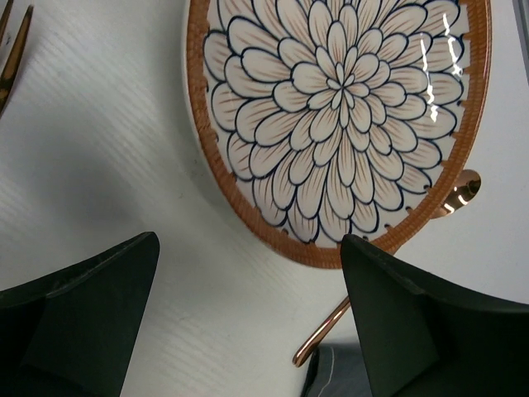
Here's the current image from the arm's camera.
Prompt: Taking the copper utensil handle at (311, 343) as reference, does the copper spoon at (467, 186) lie to the right or left of it in the picture? Return JSON.
Response: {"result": "right"}

Prompt: Looking at the picture, is the cloth at (336, 374) to the right or to the left of the fingertips? Return JSON.
Response: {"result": "right"}

Prompt: Will moving the gripper forward by 5 inches overshoot the copper spoon at (467, 186) at the fingertips? Return JSON.
Response: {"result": true}

